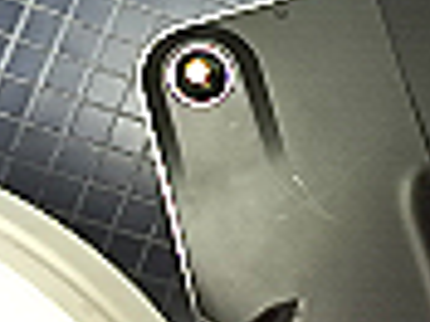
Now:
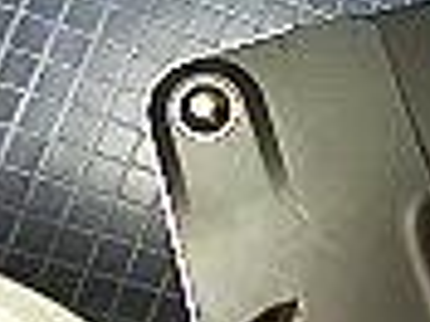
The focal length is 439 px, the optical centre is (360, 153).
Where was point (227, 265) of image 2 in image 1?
[221, 232]
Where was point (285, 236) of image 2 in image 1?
[281, 204]
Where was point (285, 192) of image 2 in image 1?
[280, 161]
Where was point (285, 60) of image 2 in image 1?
[282, 29]
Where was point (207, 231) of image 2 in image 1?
[202, 197]
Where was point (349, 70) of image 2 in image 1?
[346, 40]
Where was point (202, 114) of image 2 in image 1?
[197, 80]
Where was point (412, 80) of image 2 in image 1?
[411, 52]
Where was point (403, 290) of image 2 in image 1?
[397, 260]
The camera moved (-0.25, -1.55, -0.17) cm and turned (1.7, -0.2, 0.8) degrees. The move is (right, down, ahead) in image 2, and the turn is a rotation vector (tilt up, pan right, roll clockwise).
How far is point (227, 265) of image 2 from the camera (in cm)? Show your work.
Match in image 1: (221, 232)
Lens distortion: small
Without the rotation = (221, 232) rotated by (-1.7, 0.2, -0.8) degrees = (223, 247)
Shift in y = 247 - 265 = -18 px
Pixels from centre = 247 - 153 = 94 px
Depth = (focal length * move down - pixels from centre * move ahead) / shift = (439 * (-1.55) - 94 * (-0.17)) / (-18) = (-680.45 - (-15.98)) / (-18) = -664.47 / (-18) = 36.9 cm
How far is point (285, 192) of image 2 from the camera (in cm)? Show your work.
Match in image 1: (280, 161)
Lens distortion: small
Without the rotation = (280, 161) rotated by (-1.7, 0.2, -0.8) degrees = (282, 175)
Shift in y = 175 - 192 = -17 px
Pixels from centre = 175 - 153 = 22 px
Depth = (focal length * move down - pixels from centre * move ahead) / shift = (439 * (-1.55) - 22 * (-0.17)) / (-17) = (-680.45 - (-3.74)) / (-17) = -676.71 / (-17) = 39.8 cm
